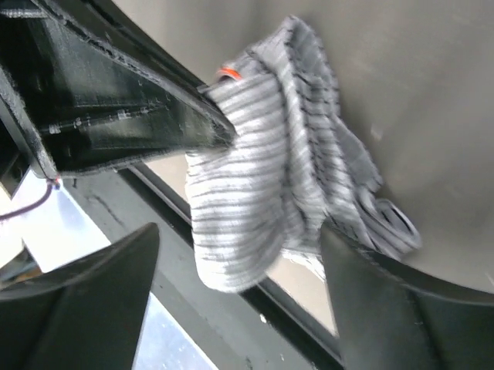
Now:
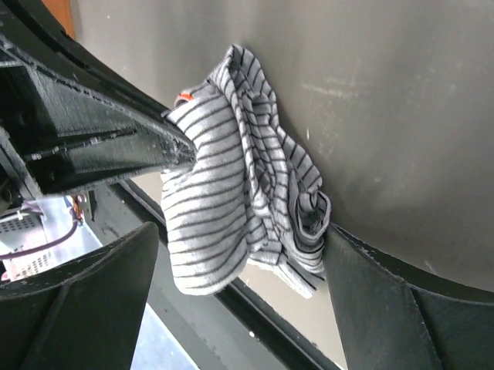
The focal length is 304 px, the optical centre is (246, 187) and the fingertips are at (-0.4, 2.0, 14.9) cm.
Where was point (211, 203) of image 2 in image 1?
[253, 198]
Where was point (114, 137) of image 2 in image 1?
[145, 113]
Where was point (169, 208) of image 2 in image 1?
[197, 196]
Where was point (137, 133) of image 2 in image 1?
[171, 110]
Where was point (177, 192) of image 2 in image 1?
[210, 180]
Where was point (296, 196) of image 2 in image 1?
[354, 195]
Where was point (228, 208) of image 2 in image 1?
[270, 204]
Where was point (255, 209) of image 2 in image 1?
[302, 205]
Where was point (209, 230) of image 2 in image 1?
[247, 227]
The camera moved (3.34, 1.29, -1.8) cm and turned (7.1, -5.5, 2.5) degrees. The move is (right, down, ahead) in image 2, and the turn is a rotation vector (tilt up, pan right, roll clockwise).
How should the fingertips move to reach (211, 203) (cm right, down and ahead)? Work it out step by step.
Match in image 1: (253, 198)
Lens distortion: small
Without the rotation = (253, 198) rotated by (-7.1, 5.5, -2.5) degrees = (284, 235)
Disparity in x = 284 - 211 = 73 px
Pixels from centre = 284 - 246 = 38 px
Depth = (focal length × move right - pixels from centre × move ahead) / disparity = (304 × 3.34 - 38 × (-1.8)) / 73 = (1015.36 - (-68.4)) / 73 = 1083.76 / 73 = 14.8 cm
Right of the camera = (x - centre x) × depth / focal length = (211 - 246) × 14.8 / 304 = -1.7 cm
Down from the camera = (y - centre y) × depth / focal length = (203 - 187) × 14.8 / 304 = 0.8 cm
From the fingertips = (right, down, depth) - fingertips = (-1.7, 0.8, 14.8) - (-0.4, 2.0, 14.9) = (-1.3, -1.2, -0.1) cm
Between the fingers? maybe
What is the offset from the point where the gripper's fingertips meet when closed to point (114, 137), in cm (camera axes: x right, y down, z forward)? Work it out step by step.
Match in image 1: (145, 113)
Lens distortion: small
Without the rotation = (145, 113) rotated by (-7.1, 5.5, -2.5) degrees = (176, 157)
Disparity in x = 176 - 114 = 62 px
Pixels from centre = 176 - 246 = -70 px
Depth = (focal length × move right - pixels from centre × move ahead) / disparity = (304 × 3.34 - (-70) × (-1.8)) / 62 = (1015.36 - 126) / 62 = 889.36 / 62 = 14.3 cm
Right of the camera = (x - centre x) × depth / focal length = (114 - 246) × 14.3 / 304 = -6.2 cm
Down from the camera = (y - centre y) × depth / focal length = (137 - 187) × 14.3 / 304 = -2.4 cm
From the fingertips = (right, down, depth) - fingertips = (-6.2, -2.4, 14.3) - (-0.4, 2.0, 14.9) = (-5.8, -4.4, -0.6) cm
Between the fingers? no
